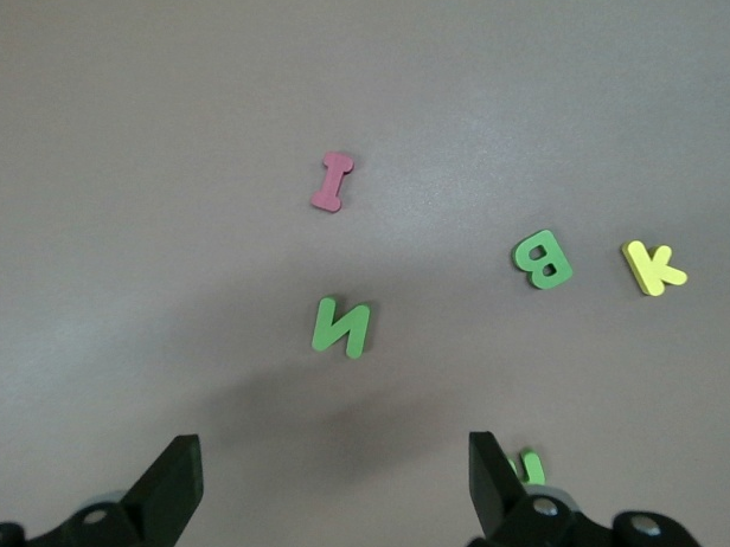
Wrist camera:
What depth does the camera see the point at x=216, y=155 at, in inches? around 10.5 inches
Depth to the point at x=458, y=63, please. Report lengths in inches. around 10.1 inches
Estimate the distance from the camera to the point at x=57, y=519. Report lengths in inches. around 11.3 inches
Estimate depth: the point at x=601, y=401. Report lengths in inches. around 10.4 inches
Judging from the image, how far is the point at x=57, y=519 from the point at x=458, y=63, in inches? around 14.6 inches
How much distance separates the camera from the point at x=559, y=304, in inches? around 10.3 inches
